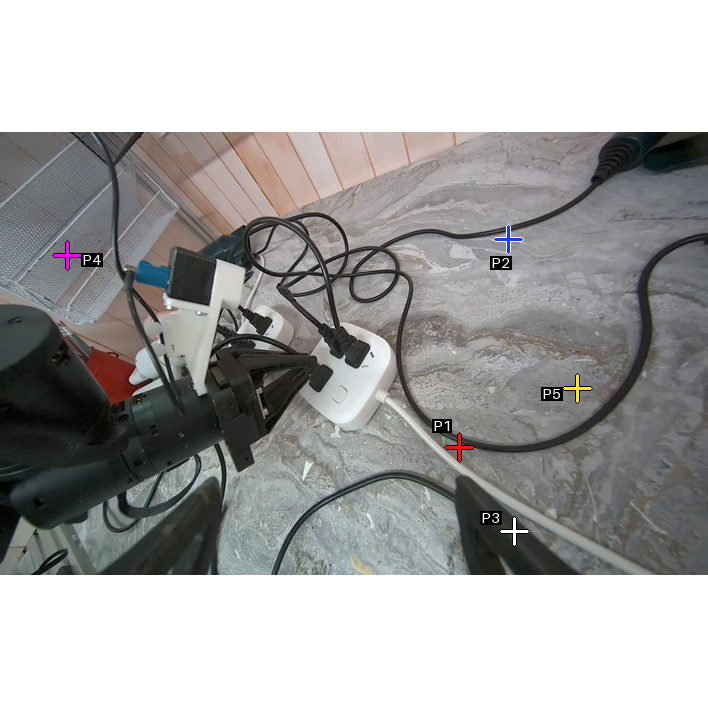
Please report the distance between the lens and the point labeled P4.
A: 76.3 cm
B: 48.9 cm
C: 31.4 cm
B
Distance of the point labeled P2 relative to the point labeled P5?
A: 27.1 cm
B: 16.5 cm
B
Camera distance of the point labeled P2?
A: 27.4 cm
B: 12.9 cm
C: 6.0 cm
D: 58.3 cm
A
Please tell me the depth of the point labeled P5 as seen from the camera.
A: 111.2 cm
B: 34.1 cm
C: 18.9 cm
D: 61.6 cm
C
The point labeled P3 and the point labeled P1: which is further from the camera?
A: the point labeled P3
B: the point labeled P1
B
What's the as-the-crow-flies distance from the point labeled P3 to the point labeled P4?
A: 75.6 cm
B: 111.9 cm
A
